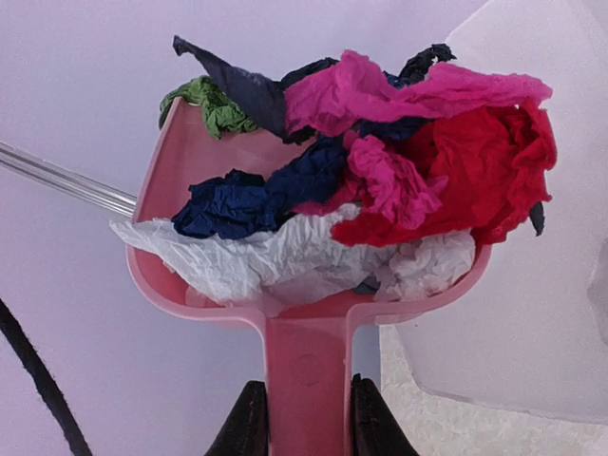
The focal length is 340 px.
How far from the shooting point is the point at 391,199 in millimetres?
86

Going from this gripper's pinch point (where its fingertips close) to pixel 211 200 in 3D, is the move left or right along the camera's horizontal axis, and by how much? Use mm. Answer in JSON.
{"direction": "left", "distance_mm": 31}

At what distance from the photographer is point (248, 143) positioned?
16.0 cm

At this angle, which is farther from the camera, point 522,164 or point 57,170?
point 57,170

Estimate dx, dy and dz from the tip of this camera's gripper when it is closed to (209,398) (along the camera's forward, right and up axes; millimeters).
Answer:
(362, -148, -210)

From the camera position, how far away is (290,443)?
62mm

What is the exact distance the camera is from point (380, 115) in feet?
0.279

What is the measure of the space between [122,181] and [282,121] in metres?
0.544

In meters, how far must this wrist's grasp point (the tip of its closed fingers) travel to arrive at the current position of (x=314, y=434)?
0.022

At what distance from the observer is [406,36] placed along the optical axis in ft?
1.065

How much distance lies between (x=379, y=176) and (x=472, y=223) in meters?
0.029

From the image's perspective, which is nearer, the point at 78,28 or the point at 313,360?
the point at 313,360

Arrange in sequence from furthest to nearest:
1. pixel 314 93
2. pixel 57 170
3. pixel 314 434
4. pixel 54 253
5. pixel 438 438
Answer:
1. pixel 57 170
2. pixel 54 253
3. pixel 438 438
4. pixel 314 93
5. pixel 314 434

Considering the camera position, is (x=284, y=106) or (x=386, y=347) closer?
(x=284, y=106)

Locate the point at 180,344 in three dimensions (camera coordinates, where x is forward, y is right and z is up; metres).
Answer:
(0.486, -0.198, -0.183)

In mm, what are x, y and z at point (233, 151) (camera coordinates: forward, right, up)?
(159, -35, 38)

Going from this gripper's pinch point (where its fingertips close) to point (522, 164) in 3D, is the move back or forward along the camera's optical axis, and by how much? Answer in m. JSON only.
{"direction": "back", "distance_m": 0.019}

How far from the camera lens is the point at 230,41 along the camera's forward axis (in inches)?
13.61

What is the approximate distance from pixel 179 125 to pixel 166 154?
2.2 centimetres

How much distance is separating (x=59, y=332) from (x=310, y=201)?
0.498 meters

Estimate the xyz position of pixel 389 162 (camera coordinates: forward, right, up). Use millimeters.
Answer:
(85, 22, 17)

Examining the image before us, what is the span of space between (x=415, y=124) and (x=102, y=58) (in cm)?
45.3

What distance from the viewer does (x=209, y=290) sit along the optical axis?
0.324ft

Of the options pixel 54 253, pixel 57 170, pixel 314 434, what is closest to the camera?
pixel 314 434

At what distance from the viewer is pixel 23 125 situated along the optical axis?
0.430 meters

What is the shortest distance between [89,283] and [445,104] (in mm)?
557

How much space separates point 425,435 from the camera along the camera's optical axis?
0.407m
